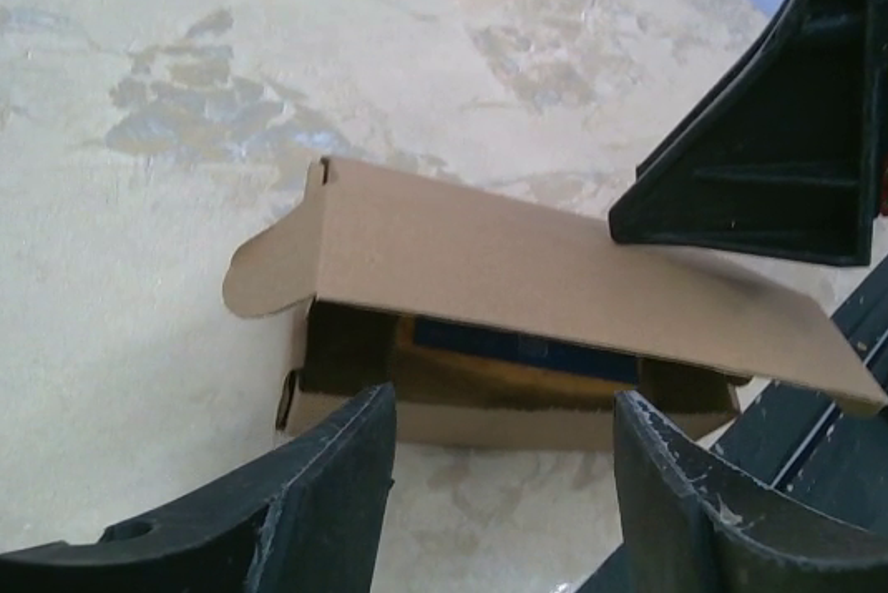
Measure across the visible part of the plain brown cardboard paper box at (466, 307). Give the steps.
Actual span ~ 19.6 cm
Endpoints: (224, 289), (840, 335)
Span in pixels = sqrt((840 - 224)**2 + (335 - 289)**2) = 618 px
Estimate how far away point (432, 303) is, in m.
0.148
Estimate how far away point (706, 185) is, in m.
0.197
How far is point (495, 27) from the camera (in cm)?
44.5
